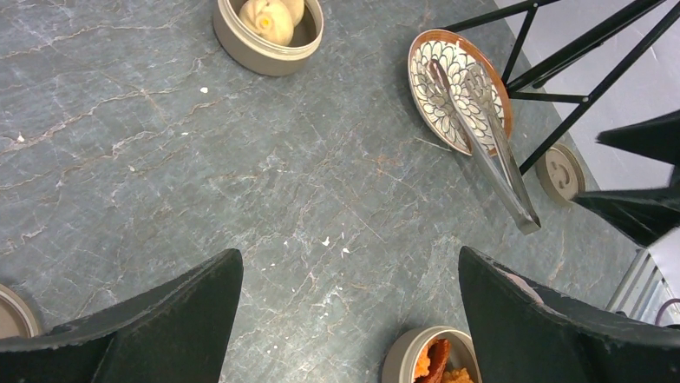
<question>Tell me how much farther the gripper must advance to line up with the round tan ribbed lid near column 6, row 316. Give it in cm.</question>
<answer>2.8 cm.</answer>
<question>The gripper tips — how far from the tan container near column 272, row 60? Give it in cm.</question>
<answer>31.3 cm.</answer>
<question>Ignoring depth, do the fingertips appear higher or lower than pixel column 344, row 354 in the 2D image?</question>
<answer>Higher.</answer>
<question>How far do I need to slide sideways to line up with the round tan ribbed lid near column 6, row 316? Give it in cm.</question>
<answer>23.9 cm to the left.</answer>
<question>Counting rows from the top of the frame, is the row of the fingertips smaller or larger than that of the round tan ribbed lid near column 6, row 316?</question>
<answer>Smaller.</answer>
